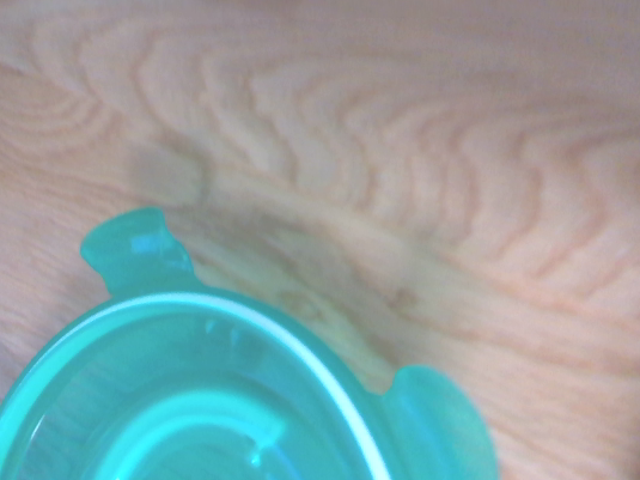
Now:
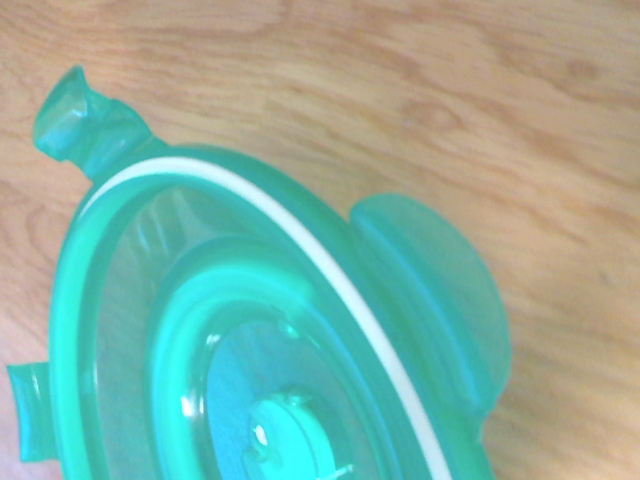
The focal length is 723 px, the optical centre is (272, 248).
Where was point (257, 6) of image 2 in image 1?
[180, 187]
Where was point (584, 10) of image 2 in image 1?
[413, 254]
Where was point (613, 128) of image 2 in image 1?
[423, 344]
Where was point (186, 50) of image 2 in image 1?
[115, 206]
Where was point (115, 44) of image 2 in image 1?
[55, 186]
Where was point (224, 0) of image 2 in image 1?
[154, 176]
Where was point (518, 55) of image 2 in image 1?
[366, 275]
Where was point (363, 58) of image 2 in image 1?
[255, 248]
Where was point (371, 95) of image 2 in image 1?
[258, 278]
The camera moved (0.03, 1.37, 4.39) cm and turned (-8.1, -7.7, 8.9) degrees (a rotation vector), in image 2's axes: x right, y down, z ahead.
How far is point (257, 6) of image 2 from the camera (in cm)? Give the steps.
Match in image 1: (180, 187)
Lens distortion: small
With the camera's turn undone = (180, 187) rotated by (8.1, 7.7, -8.9) degrees = (260, 91)
Parallax in y = 91 - 6 = 85 px
Pixels from centre = 91 - 248 = -157 px
Depth = (focal length * move down - pixels from centre * move ahead) / parallax = (723 * 1.37 - (-157) * 4.39) / 85 = (990.51 - (-689.23)) / 85 = 1679.74 / 85 = 19.8 cm
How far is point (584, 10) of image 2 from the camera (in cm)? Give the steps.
Match in image 1: (413, 254)
Lens distortion: small
With the camera's turn undone = (413, 254) rotated by (8.1, 7.7, -8.9) degrees = (510, 119)
Parallax in y = 119 - 10 = 109 px
Pixels from centre = 119 - 248 = -129 px
Depth = (focal length * move down - pixels from centre * move ahead) / parallax = (723 * 1.37 - (-129) * 4.39) / 109 = (990.51 - (-566.31)) / 109 = 1556.82 / 109 = 14.3 cm
